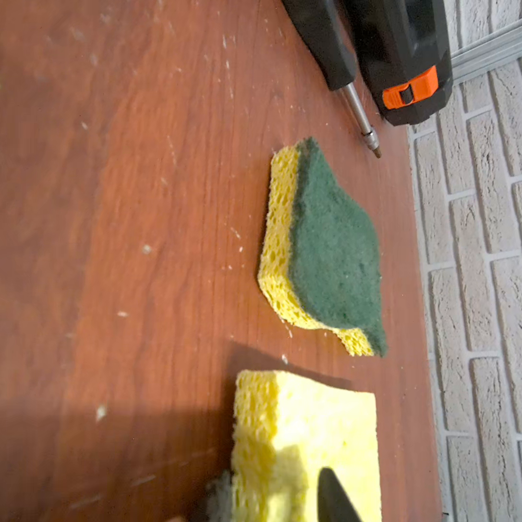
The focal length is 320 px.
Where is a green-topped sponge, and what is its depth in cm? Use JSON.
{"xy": [332, 250], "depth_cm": 14.4}
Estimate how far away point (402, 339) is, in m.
0.35
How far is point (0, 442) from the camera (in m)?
0.06
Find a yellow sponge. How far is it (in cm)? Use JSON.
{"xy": [311, 424], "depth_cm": 9.9}
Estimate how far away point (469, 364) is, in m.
0.50
